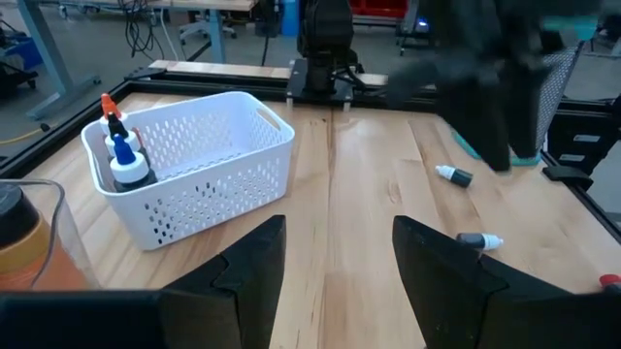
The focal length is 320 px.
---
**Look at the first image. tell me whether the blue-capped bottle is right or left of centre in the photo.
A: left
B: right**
A

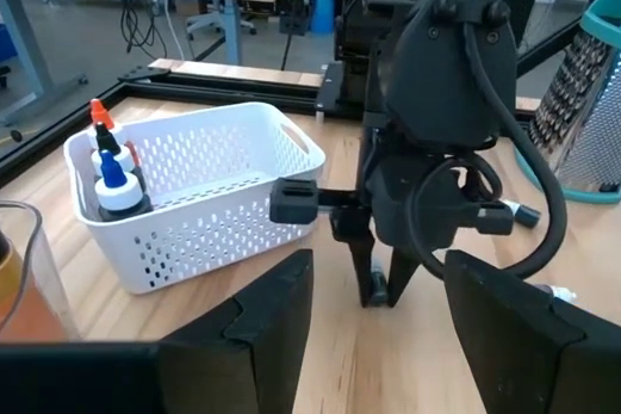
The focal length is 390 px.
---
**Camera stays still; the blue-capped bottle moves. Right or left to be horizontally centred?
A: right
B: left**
A

